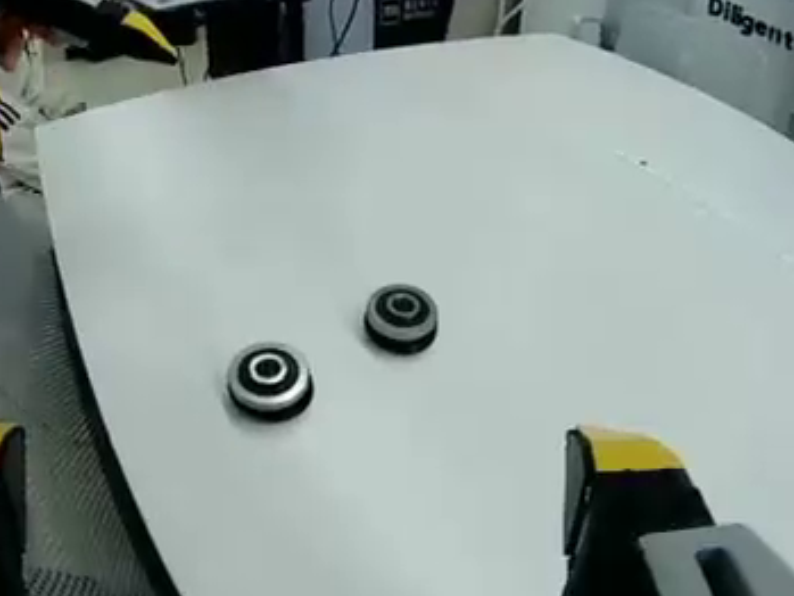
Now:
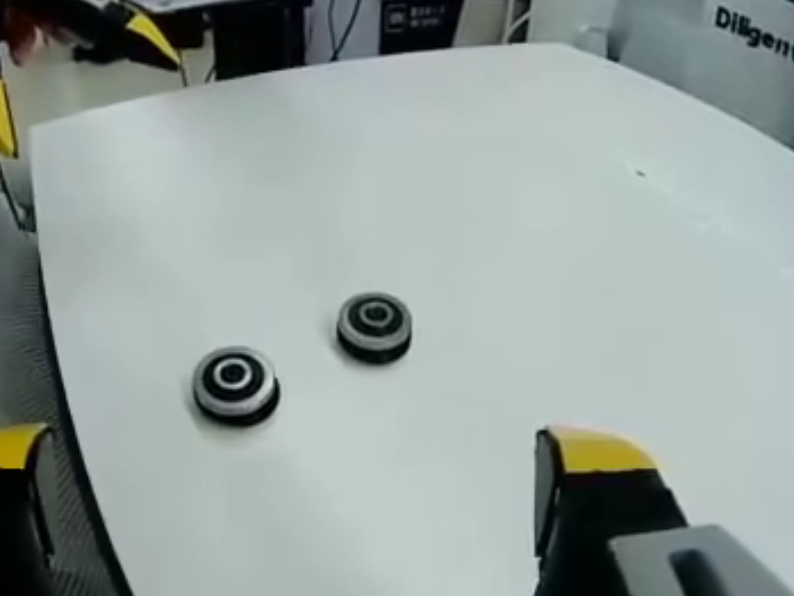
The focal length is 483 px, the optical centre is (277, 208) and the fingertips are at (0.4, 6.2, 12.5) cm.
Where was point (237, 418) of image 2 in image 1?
[273, 413]
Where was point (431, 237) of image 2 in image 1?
[445, 229]
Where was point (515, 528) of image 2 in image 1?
[542, 527]
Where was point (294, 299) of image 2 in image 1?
[314, 294]
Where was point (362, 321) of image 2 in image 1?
[390, 312]
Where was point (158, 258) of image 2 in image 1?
[177, 255]
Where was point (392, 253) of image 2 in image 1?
[409, 246]
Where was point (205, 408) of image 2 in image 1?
[241, 403]
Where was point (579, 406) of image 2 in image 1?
[601, 398]
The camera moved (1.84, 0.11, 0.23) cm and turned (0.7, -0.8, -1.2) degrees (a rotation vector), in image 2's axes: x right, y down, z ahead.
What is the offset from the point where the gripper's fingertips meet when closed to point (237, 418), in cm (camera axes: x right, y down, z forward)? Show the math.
In image 1: (273, 413)
Lens distortion: too large to triangulate
Depth by eye ≈ 21.6 cm
Right of the camera ≈ -2.0 cm
Down from the camera ≈ 10.1 cm
From the fingertips = (right, down, depth) − fingertips = (-2.0, 10.1, 21.6) − (0.4, 6.2, 12.5) = (-2.4, 3.9, 9.1) cm
Is that point where the fingertips would close? no
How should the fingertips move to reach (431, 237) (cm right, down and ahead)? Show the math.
In image 1: (445, 229)
Lens distortion: too large to triangulate
Depth by eye ≈ 35.4 cm
Right of the camera ≈ 11.7 cm
Down from the camera ≈ 2.2 cm
From the fingertips = (right, down, depth) − fingertips = (11.7, 2.2, 35.4) − (0.4, 6.2, 12.5) = (11.3, -4.0, 22.9) cm
Is that point where the fingertips would close? no
